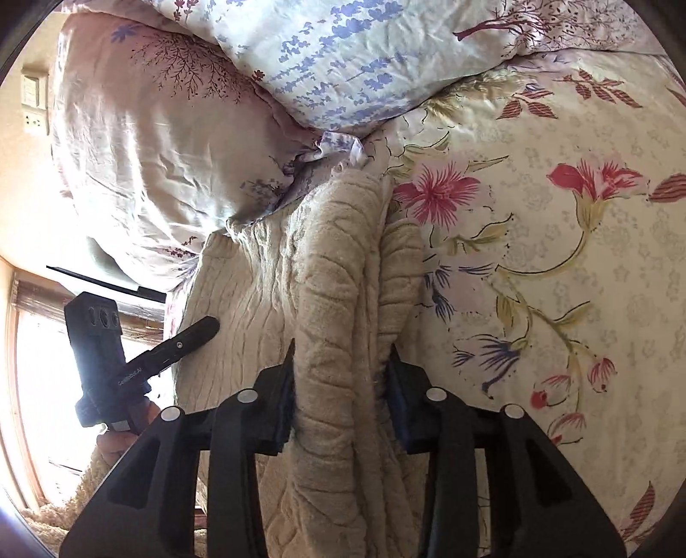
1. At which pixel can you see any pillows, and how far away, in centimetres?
(300, 77), 12 cm
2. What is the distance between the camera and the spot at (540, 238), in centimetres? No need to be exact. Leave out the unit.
9
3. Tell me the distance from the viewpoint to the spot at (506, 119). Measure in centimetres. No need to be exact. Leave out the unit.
10
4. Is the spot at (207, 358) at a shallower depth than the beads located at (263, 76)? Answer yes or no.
No beads in view.
